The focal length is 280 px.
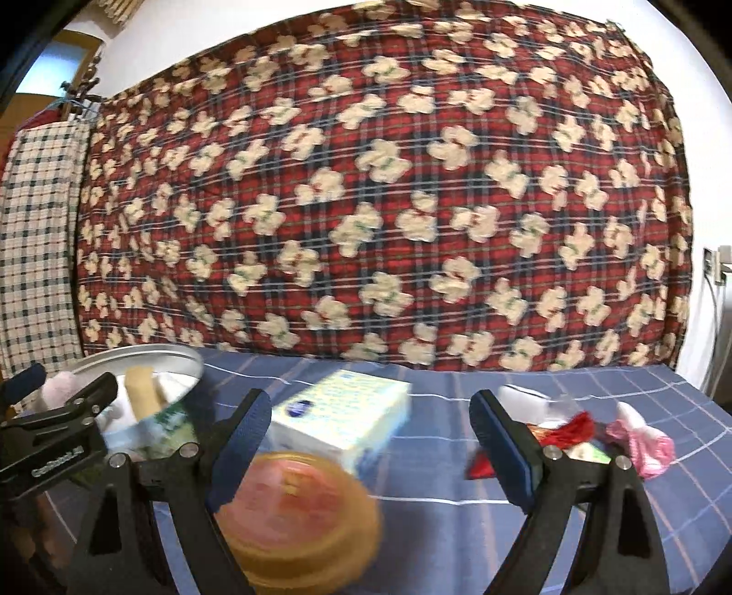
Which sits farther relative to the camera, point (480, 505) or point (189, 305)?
point (189, 305)

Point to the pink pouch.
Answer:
[645,446]

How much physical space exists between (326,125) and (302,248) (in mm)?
214

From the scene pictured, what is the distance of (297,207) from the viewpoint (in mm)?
411

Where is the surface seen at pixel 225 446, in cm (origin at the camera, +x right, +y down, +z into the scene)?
(-4.4, 4.0, 7.1)

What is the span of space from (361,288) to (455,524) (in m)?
0.350

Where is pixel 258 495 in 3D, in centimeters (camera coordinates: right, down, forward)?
(-6.8, 11.1, 13.8)

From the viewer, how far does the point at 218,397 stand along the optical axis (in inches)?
13.45

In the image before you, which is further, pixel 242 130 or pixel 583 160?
pixel 242 130

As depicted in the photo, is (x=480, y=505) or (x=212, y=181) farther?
(x=212, y=181)

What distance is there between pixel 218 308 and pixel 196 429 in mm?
310

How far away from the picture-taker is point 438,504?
18.7 centimetres

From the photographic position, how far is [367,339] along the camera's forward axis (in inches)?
18.36

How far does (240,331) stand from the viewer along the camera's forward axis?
500mm

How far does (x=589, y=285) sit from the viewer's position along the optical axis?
1.280 feet

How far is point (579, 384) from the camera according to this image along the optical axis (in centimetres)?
36.8

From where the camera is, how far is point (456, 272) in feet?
1.366

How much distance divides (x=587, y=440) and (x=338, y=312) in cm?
38.9
